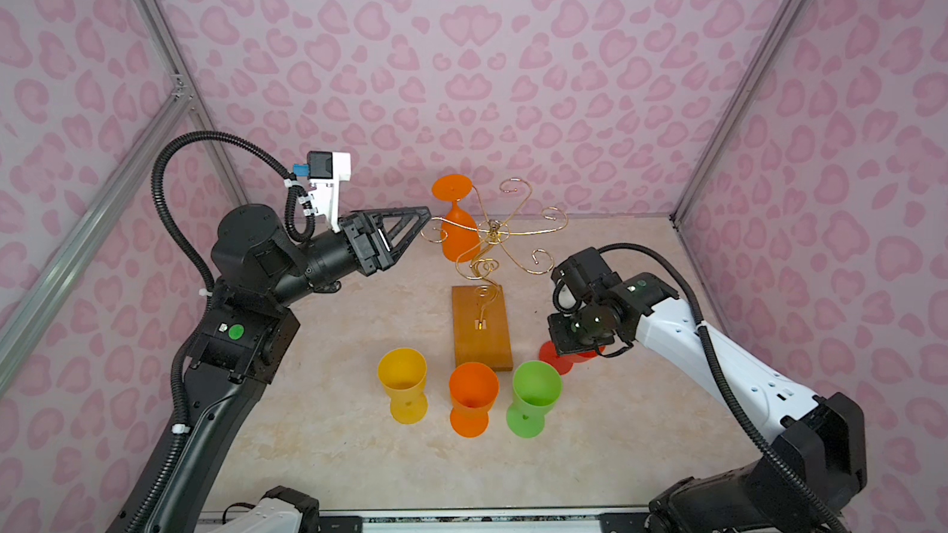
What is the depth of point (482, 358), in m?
0.95
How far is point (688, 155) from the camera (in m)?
1.11
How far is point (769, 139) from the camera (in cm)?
94.1
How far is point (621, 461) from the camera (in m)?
0.84
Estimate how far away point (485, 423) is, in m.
0.88
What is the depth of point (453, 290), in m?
1.06
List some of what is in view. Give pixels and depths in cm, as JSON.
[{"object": "yellow wine glass", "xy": [403, 372], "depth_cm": 83.6}, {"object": "green wine glass", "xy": [537, 387], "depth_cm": 81.8}, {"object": "wooden rack base", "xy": [481, 336], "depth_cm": 99.0}, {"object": "gold wire glass rack", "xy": [479, 267], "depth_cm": 84.3}]
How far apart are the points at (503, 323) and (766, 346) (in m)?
0.56
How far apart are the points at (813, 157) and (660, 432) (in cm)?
59.0
